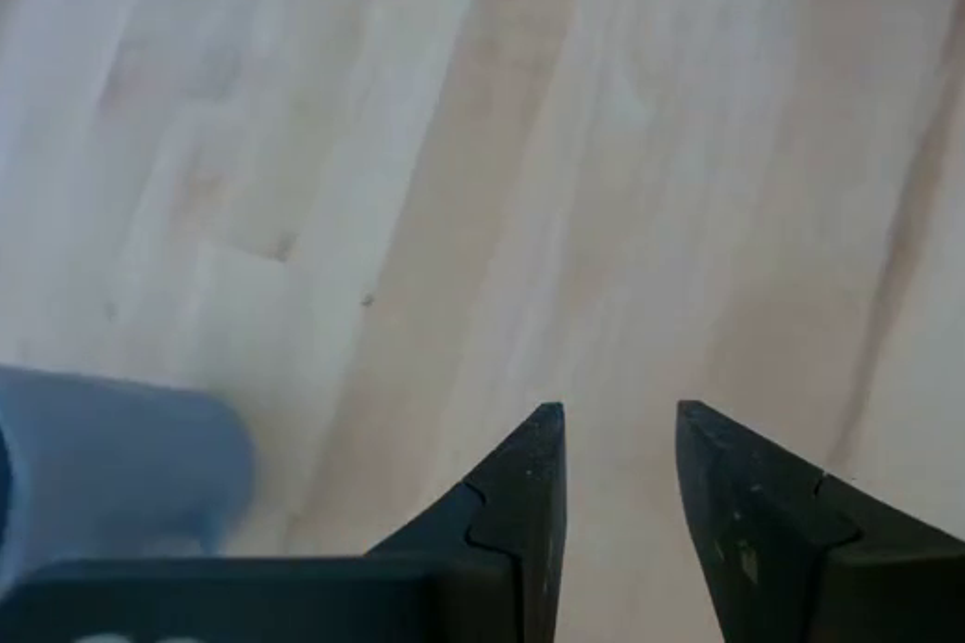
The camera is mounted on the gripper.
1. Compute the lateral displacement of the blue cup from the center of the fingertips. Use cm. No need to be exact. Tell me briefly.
It's 15 centimetres left.
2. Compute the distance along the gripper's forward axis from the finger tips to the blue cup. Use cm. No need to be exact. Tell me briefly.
Something like 6 centimetres.
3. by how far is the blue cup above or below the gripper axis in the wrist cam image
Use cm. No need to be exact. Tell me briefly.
Moving 5 centimetres down aligns it.
